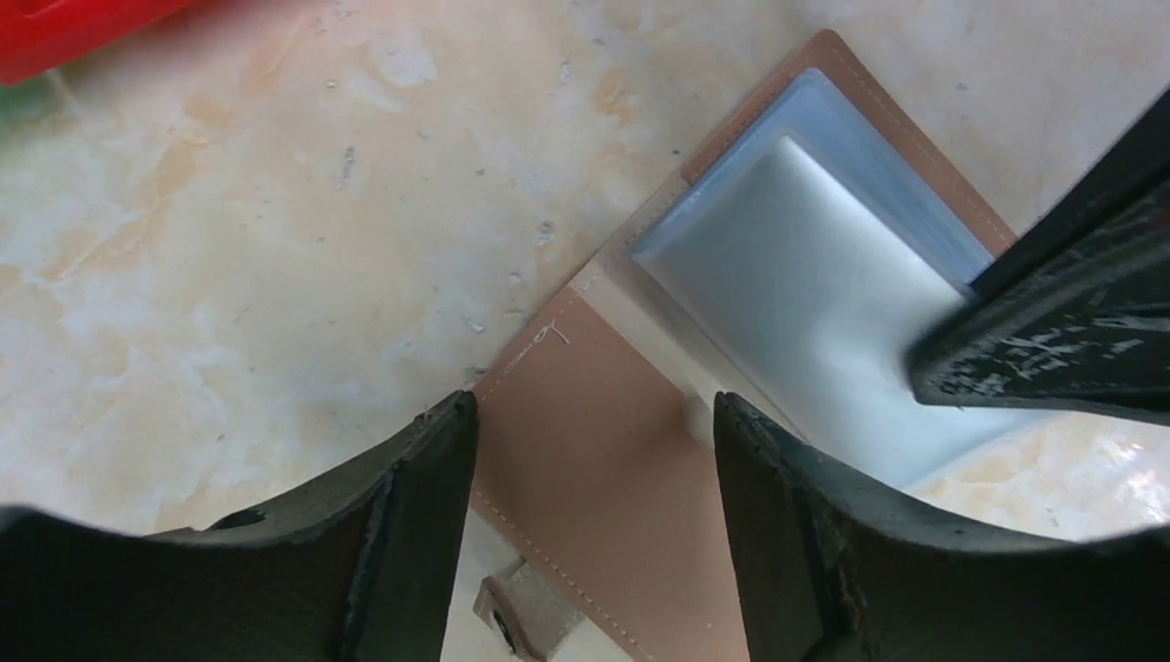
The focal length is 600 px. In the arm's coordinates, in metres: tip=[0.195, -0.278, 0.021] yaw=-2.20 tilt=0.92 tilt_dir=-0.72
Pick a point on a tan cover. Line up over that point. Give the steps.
Tan cover: pixel (595, 472)
Where the gripper would land: (590, 405)
Error right in the image ≈ 0.002 m
Error up in the image ≈ -0.017 m
Image right, in the arm's axes = (cos(yaw), sin(yaw)) = (cos(-2.20), sin(-2.20)) = (-0.589, -0.808)
Image up, in the arm's axes = (-sin(yaw), cos(yaw)) = (0.808, -0.589)
Move = error right * image right + error up * image up = 0.002 * (-0.589, -0.808) + (-0.017) * (0.808, -0.589) = (-0.015, 0.008) m
Target = tip + move = (0.195, -0.278) + (-0.015, 0.008) = (0.180, -0.270) m
Distance to move = sqrt((-0.015)^2 + 0.008^2) = 0.017 m
Lined up to begin with (within 0.02 m)? 0.017 < 0.02, so yes
